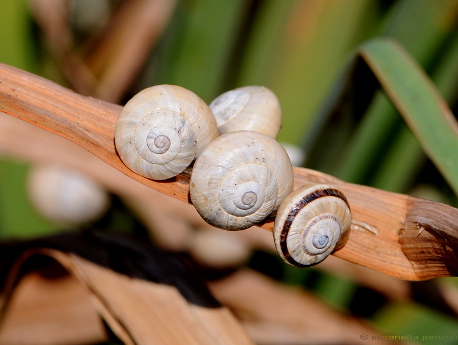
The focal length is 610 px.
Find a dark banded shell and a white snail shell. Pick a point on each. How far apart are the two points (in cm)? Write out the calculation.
Dark banded shell: at (311, 224), depth ≈ 8.5 cm
White snail shell: at (163, 131), depth ≈ 8.4 cm
Difference in the image plane ≈ 2.4 cm
Depth difference = 8.5 - 8.4 = 0.1 cm
Distance = √(difference in the image plane² + depth difference²) = √(2.4² + 0.1²) = 2.4 cm
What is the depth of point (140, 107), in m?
0.083
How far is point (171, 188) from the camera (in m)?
0.086
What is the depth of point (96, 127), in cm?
8.3
